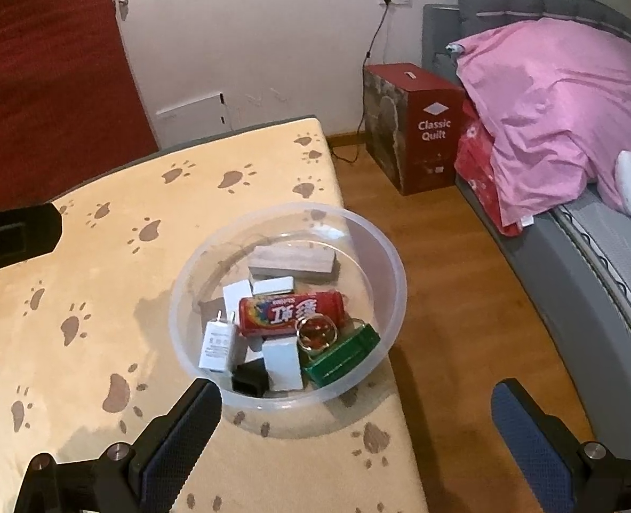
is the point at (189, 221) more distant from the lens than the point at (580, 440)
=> nope
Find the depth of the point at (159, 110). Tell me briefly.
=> Close to 1581mm.
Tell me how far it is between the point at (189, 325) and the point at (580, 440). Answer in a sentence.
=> My estimate is 1098mm.
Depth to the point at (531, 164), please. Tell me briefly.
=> 900mm.
